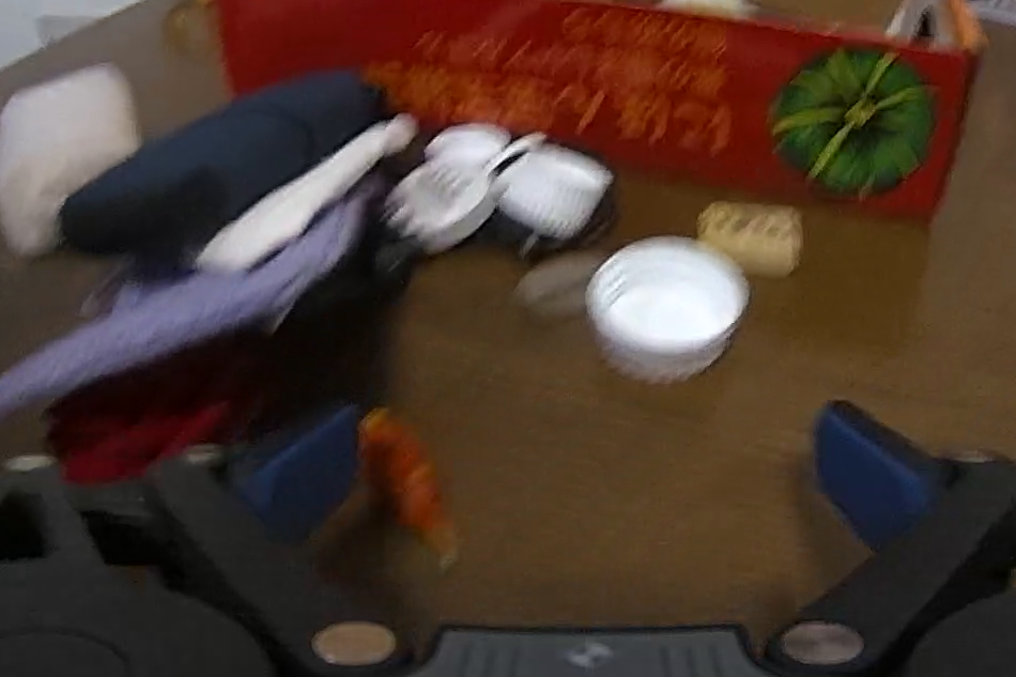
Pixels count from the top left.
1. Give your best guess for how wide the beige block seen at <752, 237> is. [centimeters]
3.4 cm.
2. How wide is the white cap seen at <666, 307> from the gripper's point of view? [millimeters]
43 mm.
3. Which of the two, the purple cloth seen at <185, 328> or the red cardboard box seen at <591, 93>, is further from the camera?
The red cardboard box.
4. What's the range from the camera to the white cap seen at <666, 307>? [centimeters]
21.3 cm.
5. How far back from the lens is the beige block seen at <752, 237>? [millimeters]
254 mm.
